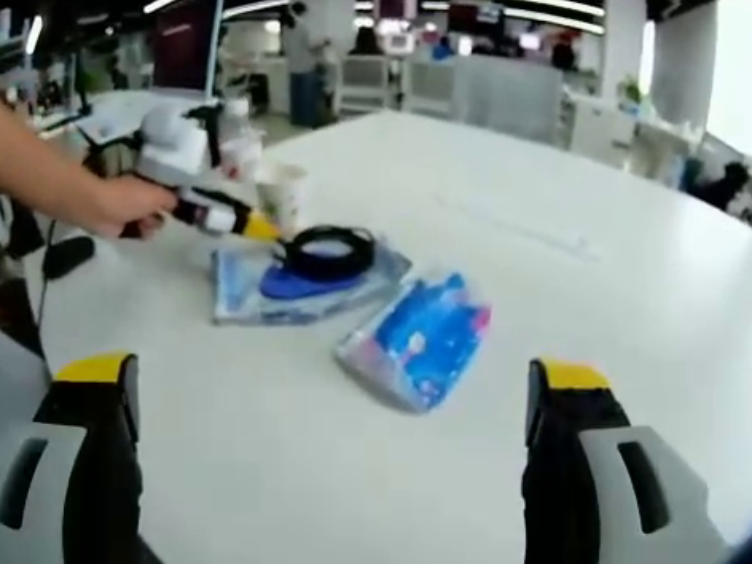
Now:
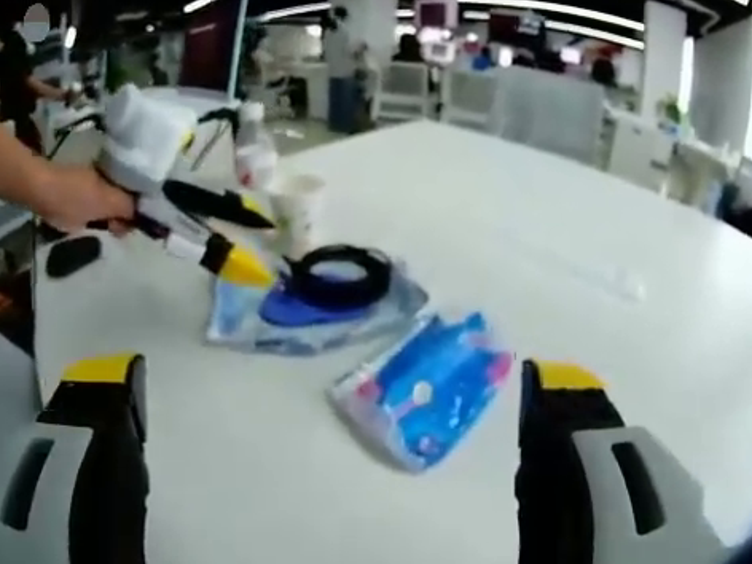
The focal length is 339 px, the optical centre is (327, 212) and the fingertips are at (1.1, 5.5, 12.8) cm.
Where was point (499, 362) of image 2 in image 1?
[480, 314]
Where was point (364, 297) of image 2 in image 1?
[353, 268]
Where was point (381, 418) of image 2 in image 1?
[387, 365]
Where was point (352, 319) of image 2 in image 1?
[346, 288]
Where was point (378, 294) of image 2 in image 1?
[365, 265]
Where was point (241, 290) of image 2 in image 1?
[243, 271]
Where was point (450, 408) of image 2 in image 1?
[442, 355]
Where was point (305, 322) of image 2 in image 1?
[302, 294]
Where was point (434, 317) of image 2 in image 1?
[417, 282]
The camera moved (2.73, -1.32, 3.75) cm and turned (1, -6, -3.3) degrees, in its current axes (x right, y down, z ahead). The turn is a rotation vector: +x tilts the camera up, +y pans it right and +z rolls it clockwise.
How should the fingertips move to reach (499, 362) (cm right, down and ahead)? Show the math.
Same point in image 1: (480, 314)
Lens distortion: too large to triangulate
Estimated depth: about 24.2 cm
Right of the camera: about 14.7 cm
Down from the camera: about 12.8 cm
Offset = (right, down, depth) - fingertips = (14.7, 12.8, 24.2) - (1.1, 5.5, 12.8) = (13.6, 7.3, 11.4) cm
Would closing now pinch that exact spot? no
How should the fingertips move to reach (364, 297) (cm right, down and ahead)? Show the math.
Same point in image 1: (353, 268)
Lens distortion: small
Without the rotation = (353, 268) rotated by (-1, 6, 3.3) degrees = (386, 277)
Disparity in x = 386 - 364 = 22 px
Pixels from centre = 386 - 327 = 59 px
Depth = (focal length * move right - pixels from centre * move ahead) / disparity = (339 * 2.73 - 59 * 3.75) / 22 = (925.47 - 221.25) / 22 = 704.22 / 22 = 32.0 cm
Right of the camera: about 3.5 cm
Down from the camera: about 8.2 cm
Offset = (right, down, depth) - fingertips = (3.5, 8.2, 32.0) - (1.1, 5.5, 12.8) = (2.4, 2.7, 19.2) cm
Would closing now pinch that exact spot? no
